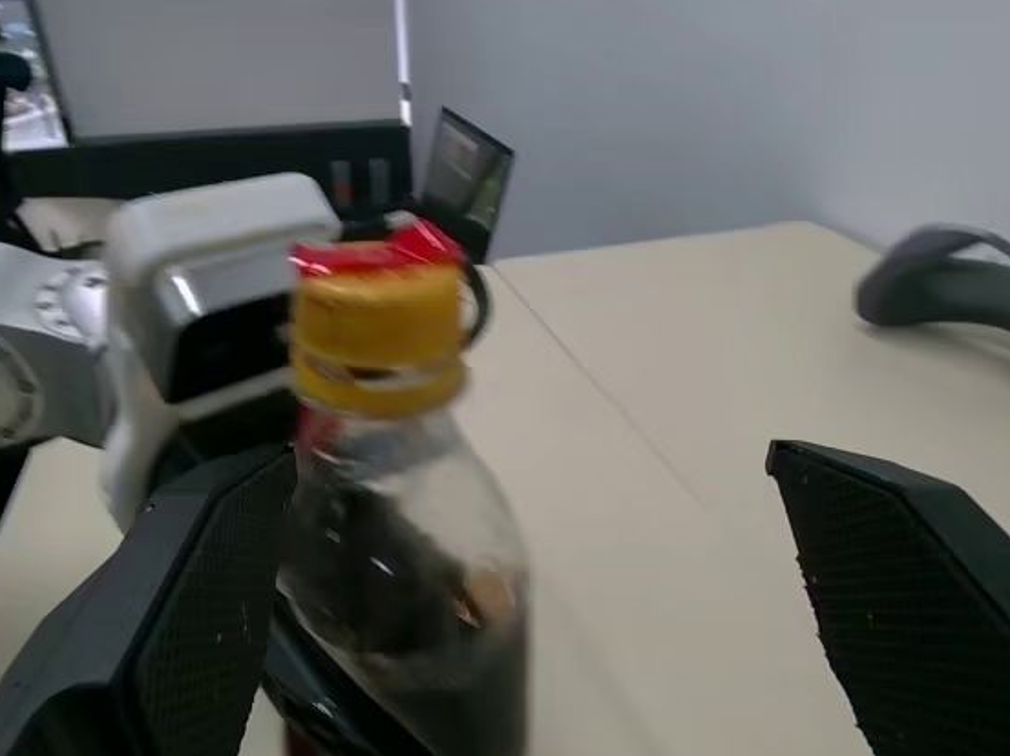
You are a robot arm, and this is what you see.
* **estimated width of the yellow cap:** 0.025m.
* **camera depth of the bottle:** 0.109m.
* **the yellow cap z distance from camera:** 0.104m.
